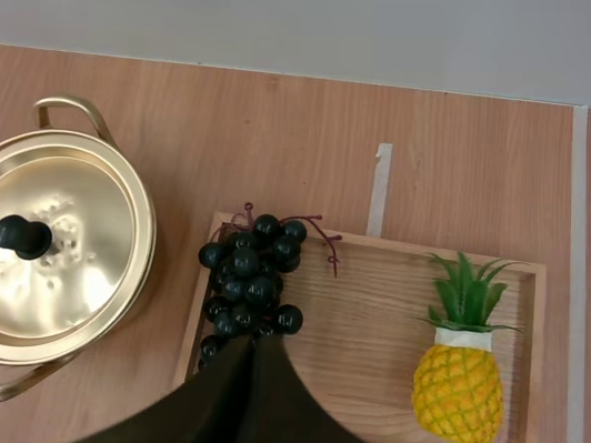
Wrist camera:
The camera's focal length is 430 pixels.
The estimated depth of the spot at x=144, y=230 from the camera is 30.5 cm.
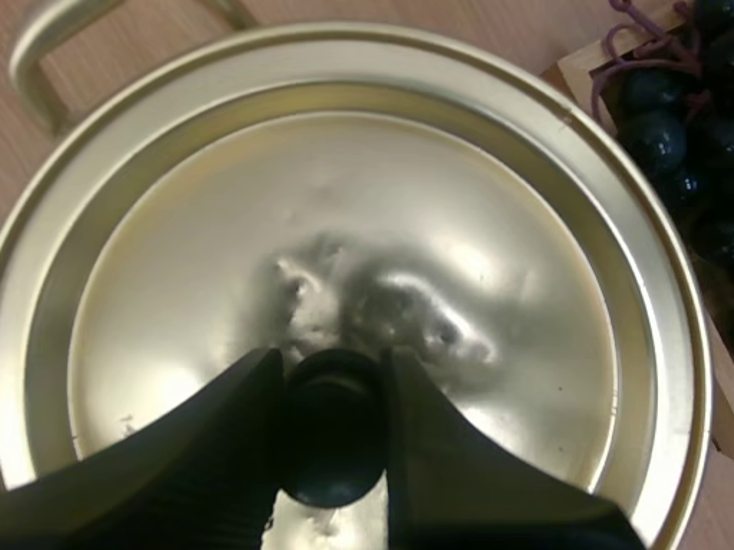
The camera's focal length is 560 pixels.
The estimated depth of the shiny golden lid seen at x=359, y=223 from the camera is 13.8 cm.
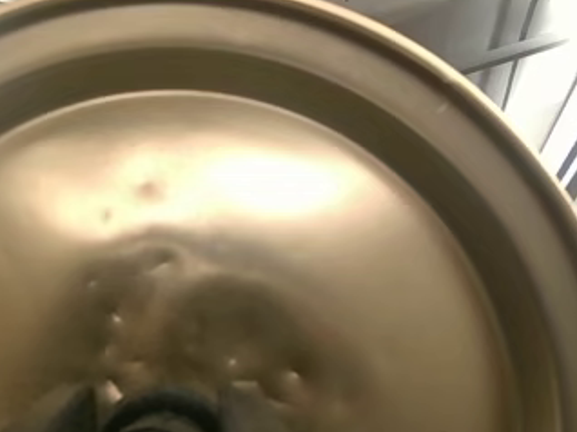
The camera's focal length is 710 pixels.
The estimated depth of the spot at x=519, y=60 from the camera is 205.2 cm.
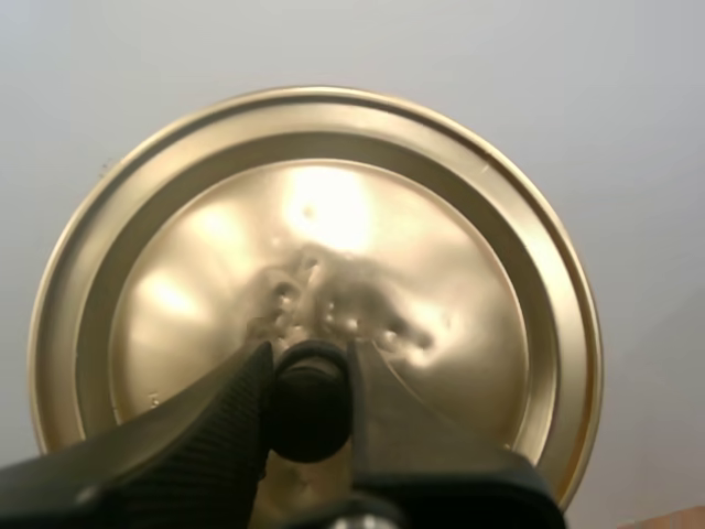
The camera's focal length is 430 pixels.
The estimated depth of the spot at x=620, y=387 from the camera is 46.0 cm.
